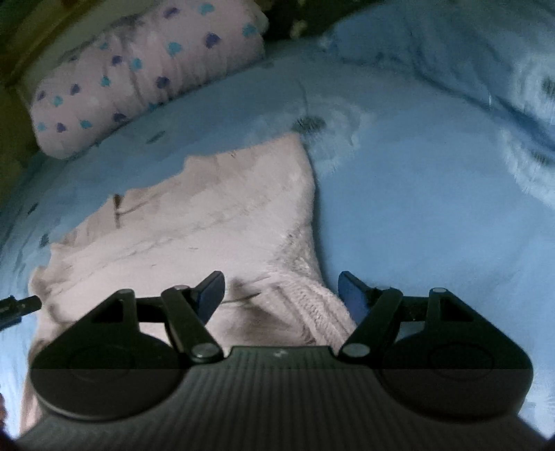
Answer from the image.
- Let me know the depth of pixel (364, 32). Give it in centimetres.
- 44.0 centimetres
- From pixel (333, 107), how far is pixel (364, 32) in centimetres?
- 28.1 centimetres
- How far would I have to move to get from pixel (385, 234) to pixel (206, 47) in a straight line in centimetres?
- 66.3 centimetres
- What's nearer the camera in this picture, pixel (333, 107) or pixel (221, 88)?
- Pixel (333, 107)
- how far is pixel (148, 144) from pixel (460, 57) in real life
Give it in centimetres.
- 62.5 centimetres
